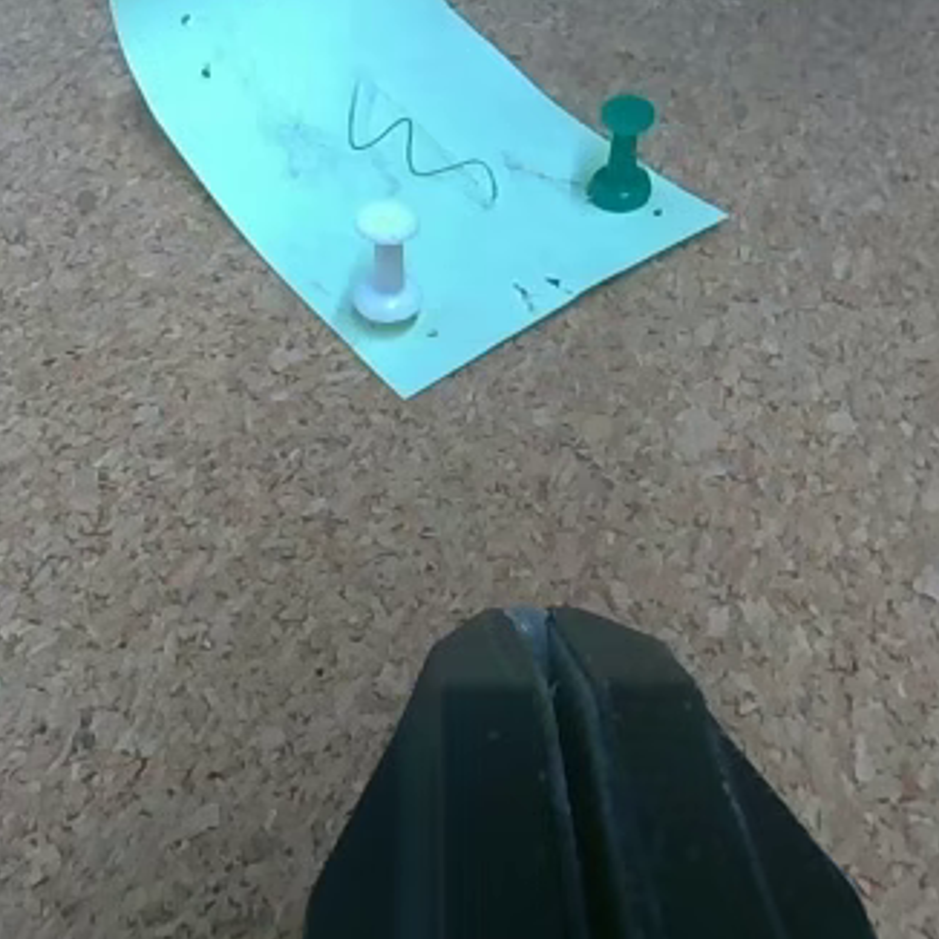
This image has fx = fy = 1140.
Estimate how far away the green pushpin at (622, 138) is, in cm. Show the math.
Physical span ≈ 1.4 cm
Endpoints: (617, 212), (626, 94)
Span in pixels = √((626 - 617)² + (212 - 94)²) = 118 px
Distance = focal length × physical span / span in pixels = 1140 × 1.4 / 118 = 13.5 cm
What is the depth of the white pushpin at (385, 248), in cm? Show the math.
Physical span ≈ 1.4 cm
Endpoints: (385, 200), (385, 324)
Span in pixels = 324 - 200 = 124 px
Distance = focal length × physical span / span in pixels = 1140 × 1.4 / 124 = 12.9 cm
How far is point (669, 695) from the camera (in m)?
0.081
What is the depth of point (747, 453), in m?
0.123
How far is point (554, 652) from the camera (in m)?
0.090
